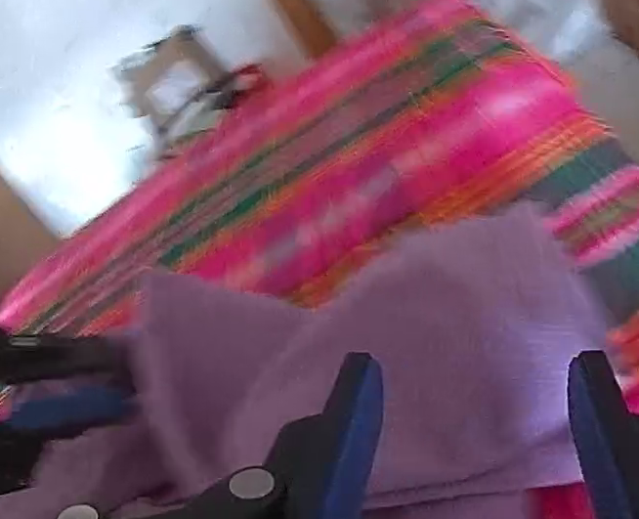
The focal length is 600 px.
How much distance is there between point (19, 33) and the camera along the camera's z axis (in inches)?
56.98

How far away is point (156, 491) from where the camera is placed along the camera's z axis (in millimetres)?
281

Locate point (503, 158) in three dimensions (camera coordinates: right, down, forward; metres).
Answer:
(0.098, -0.054, 0.307)

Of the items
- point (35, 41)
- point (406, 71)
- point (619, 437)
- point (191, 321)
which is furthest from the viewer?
point (35, 41)

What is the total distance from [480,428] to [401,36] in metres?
0.466

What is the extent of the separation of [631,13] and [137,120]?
1.378 m

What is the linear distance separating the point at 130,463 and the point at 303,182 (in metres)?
0.237

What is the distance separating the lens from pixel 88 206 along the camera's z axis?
1.747 meters

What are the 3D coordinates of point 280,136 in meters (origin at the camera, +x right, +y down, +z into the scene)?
(-0.037, -0.110, 0.541)

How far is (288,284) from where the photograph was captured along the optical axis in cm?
35.0

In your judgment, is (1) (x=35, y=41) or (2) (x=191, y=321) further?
(1) (x=35, y=41)

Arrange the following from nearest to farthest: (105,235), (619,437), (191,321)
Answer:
(619,437) → (191,321) → (105,235)

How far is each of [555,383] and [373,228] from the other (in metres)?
0.180

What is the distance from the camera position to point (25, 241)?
1594 mm

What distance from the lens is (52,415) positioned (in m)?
0.267

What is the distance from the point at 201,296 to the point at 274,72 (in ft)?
4.495

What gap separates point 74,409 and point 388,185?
22.0 centimetres

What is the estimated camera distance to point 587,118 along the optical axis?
28.6 cm

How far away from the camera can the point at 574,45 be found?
1768 mm

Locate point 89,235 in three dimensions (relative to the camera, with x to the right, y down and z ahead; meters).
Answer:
(-0.299, -0.026, 0.735)

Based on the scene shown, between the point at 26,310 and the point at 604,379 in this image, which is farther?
the point at 26,310

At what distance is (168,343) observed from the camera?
9.83 inches

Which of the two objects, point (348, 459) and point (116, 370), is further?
point (116, 370)
